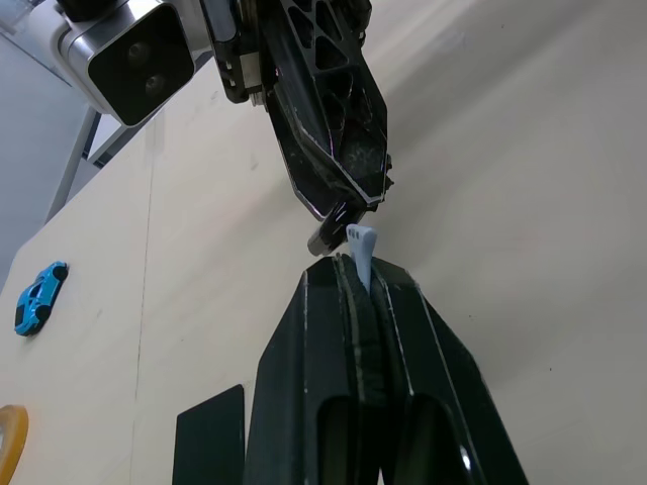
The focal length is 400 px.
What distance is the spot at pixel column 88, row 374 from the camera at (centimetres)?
About 34.4 cm
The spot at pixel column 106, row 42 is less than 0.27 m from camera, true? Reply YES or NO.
YES
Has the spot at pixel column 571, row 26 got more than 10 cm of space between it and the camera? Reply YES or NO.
YES
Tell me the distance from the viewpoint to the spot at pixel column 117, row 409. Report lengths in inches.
About 11.4 in
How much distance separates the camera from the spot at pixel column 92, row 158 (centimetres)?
About 97.2 cm
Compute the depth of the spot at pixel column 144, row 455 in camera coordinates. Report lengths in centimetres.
About 24.8 cm
